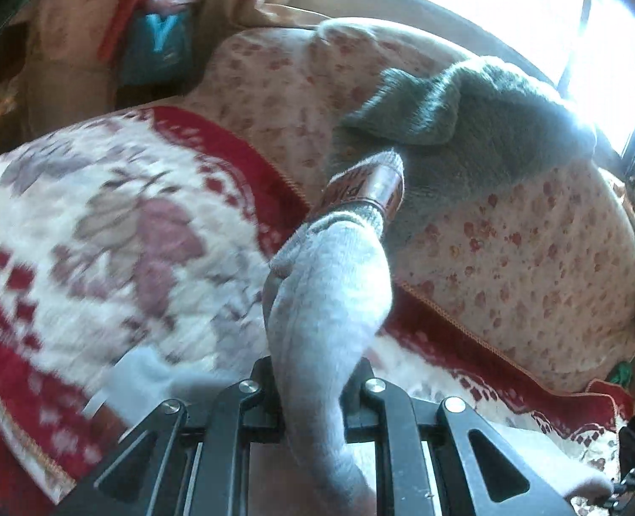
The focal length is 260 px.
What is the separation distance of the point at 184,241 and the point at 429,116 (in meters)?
0.392

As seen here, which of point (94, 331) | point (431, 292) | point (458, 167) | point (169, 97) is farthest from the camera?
point (169, 97)

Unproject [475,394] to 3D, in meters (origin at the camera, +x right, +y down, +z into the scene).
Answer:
(0.261, 0.220, 0.325)

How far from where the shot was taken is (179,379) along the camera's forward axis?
187 millimetres

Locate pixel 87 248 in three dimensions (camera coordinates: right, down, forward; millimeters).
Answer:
(-210, -11, 169)

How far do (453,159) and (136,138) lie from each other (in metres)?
0.497

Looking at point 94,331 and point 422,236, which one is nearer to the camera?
point 94,331

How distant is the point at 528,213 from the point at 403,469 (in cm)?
54.0

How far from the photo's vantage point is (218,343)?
25.4 centimetres

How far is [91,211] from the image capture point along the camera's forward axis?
184 mm

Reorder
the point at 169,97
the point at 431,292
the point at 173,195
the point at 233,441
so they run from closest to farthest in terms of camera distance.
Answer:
the point at 233,441, the point at 173,195, the point at 431,292, the point at 169,97

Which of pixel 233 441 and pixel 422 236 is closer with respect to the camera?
pixel 233 441

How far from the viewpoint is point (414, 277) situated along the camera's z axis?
1.385 feet

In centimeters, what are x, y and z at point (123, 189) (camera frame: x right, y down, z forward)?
(-21.3, -7.8, 22.2)

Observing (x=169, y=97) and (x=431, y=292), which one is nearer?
(x=431, y=292)

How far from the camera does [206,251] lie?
28.2 cm

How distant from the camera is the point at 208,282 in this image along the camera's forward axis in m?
0.281

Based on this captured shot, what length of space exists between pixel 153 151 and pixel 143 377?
288 mm

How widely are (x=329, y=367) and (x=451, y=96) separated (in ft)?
1.428

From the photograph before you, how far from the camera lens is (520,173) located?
0.359m

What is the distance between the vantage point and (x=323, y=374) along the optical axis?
65mm

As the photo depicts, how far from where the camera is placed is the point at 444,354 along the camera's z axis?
15.10 inches

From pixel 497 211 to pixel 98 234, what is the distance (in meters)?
0.591
